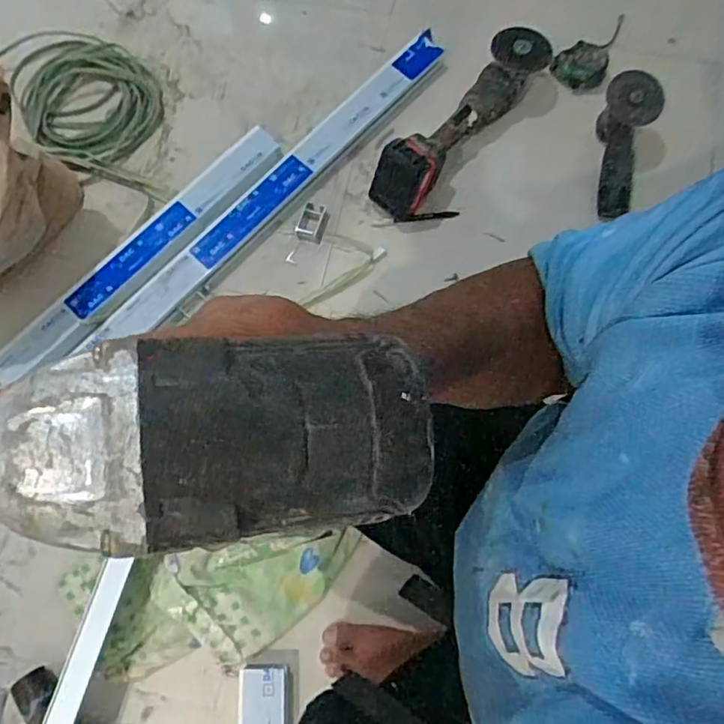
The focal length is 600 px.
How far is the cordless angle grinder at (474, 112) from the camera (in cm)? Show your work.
Edge pixels: (514, 26), (395, 222)
Physical size ≈ 38.6 cm
Size in pixels = √((514 - 395)² + (222 - 26)²) = 229 px
Depth = focal length · physical size / size in pixels = 600 · 38.6 / 229 = 101.1 cm
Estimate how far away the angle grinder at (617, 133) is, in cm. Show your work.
Edge pixels: (647, 72), (599, 218)
Physical size ≈ 25.6 cm
Size in pixels = √((647 - 599)² + (218 - 72)²) = 154 px
Depth = focal length · physical size / size in pixels = 600 · 25.6 / 154 = 99.7 cm
